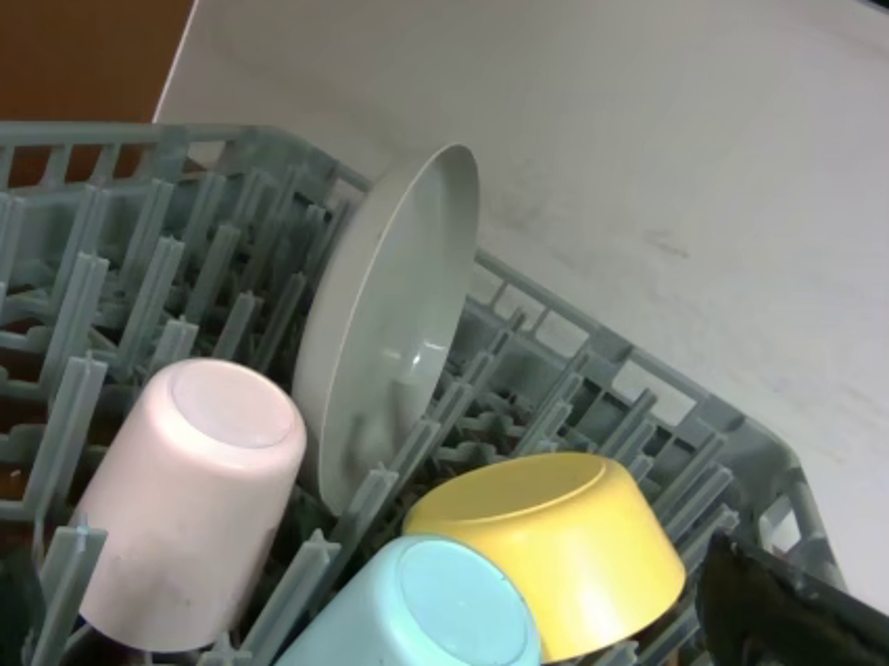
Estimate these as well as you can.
the pink cup near (x=186, y=497) real-world length: 10.3 centimeters.
viewer distance to the pink cup near (x=186, y=497): 21.3 centimeters.
true width of the pink cup near (x=186, y=497): 6.3 centimeters.
viewer distance to the light-blue cup near (x=422, y=639): 18.4 centimeters.
straight-line distance the light-blue cup near (x=422, y=639) to the pink cup near (x=186, y=497): 8.4 centimeters.
